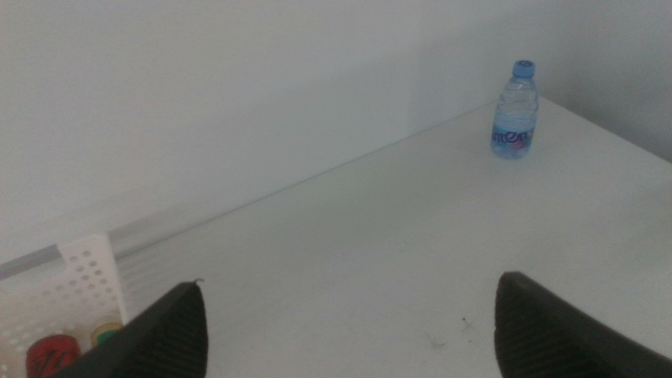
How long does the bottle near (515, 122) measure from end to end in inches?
Looks like 6.1 inches.
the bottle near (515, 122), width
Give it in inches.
About 2.3 inches.
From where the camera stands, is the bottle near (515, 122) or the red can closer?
The red can, it seems.
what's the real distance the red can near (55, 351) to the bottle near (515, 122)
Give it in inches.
~27.4 inches
